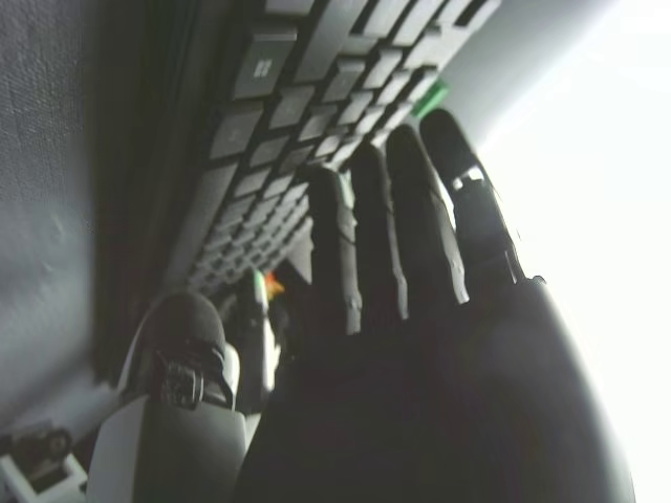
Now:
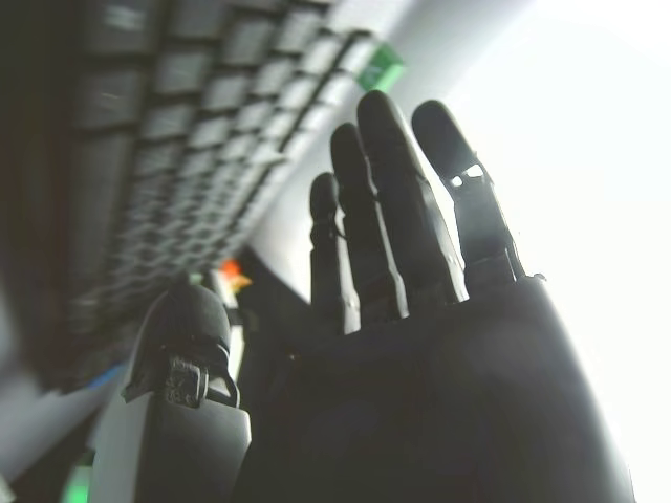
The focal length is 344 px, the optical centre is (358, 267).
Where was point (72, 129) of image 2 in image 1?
[200, 159]
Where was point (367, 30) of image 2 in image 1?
[433, 66]
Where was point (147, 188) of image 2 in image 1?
[240, 207]
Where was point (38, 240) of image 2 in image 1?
[142, 251]
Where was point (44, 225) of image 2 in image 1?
[152, 239]
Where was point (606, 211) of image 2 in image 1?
[645, 228]
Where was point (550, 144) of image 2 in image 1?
[590, 161]
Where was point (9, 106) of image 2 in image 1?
[157, 140]
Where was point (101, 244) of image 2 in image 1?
[190, 255]
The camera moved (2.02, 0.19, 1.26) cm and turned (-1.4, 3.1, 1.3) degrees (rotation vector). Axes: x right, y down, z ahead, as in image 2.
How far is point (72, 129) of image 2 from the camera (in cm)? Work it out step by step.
Match in image 1: (200, 159)
Lens distortion: small
Corrected for the turn = (200, 159) rotated by (1.4, -3.1, -1.3) degrees = (173, 151)
Disparity in x = 173 − 72 = 101 px
Pixels from centre = 173 − 358 = -185 px
Depth = (focal length × move right − pixels from centre × move ahead) / disparity = (344 × 2.02 − (-185) × 1.26) / 101 = (694.88 − (-233.1)) / 101 = 927.98 / 101 = 9.2 cm
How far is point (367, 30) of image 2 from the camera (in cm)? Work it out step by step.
Match in image 1: (433, 66)
Lens distortion: small
Corrected for the turn = (433, 66) rotated by (1.4, -3.1, -1.3) degrees = (410, 55)
Disparity in x = 410 − 367 = 43 px
Pixels from centre = 410 − 358 = 52 px
Depth = (focal length × move right − pixels from centre × move ahead) / disparity = (344 × 2.02 − 52 × 1.26) / 43 = (694.88 − 65.52) / 43 = 629.36 / 43 = 14.6 cm
